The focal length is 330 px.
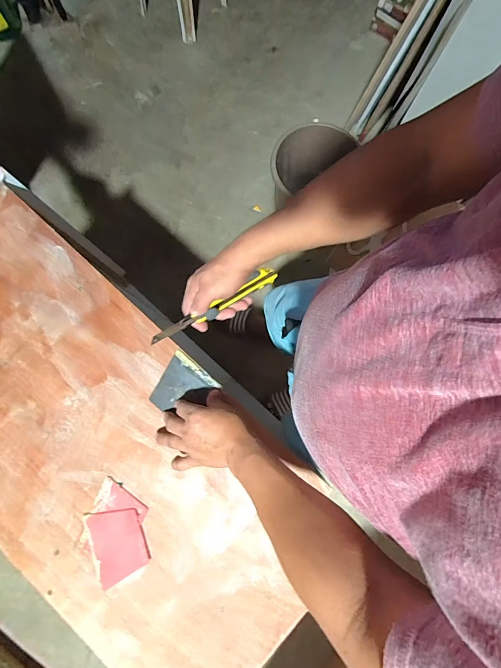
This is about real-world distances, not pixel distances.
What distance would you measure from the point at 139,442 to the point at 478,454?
491mm

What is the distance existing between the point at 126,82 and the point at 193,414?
1.88 m

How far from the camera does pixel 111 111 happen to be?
1.48 meters

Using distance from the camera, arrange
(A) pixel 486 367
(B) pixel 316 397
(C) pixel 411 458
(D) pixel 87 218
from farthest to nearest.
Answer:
(D) pixel 87 218, (B) pixel 316 397, (C) pixel 411 458, (A) pixel 486 367

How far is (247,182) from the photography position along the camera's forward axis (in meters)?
1.48

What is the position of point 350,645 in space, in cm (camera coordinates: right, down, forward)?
(7.6, 23.8, 25.6)

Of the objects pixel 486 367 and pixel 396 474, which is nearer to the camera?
pixel 486 367

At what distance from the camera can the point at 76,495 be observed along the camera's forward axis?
0.54 metres

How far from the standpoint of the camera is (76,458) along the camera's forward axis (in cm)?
54.9

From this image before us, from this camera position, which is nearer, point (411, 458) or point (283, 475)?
point (411, 458)

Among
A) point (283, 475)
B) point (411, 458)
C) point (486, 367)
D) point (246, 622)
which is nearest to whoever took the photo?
point (486, 367)

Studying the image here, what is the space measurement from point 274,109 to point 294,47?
1.203ft

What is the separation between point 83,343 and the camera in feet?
1.87

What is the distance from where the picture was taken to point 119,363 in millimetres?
564

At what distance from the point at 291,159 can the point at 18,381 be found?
3.717 feet

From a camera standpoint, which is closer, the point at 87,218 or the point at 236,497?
the point at 236,497

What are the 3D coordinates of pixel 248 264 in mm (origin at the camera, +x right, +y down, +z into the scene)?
(-2, -92, 441)

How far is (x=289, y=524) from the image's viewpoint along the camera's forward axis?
1.085 feet

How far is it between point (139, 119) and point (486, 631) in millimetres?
1874

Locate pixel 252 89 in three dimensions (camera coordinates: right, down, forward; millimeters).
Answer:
(9, -1140, 1558)

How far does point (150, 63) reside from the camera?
157.1 centimetres

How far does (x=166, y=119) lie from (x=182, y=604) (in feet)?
5.84

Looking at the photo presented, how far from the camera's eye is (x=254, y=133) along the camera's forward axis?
5.036 feet
